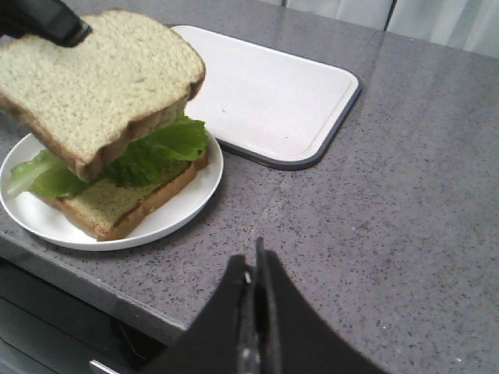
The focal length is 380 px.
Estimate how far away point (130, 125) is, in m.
0.257
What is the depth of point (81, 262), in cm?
28.3
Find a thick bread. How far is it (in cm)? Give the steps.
Location: (89, 97)
Edge pixels: (28, 126), (164, 25)
Apparent size = sqrt((164 - 28)**2 + (126 - 25)**2) = 169 px
Physical size ~ 12.4 cm
Distance from the camera = focal length * physical size / apparent size = 380 * 12.4 / 169 = 27.9 cm
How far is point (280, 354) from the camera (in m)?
0.066
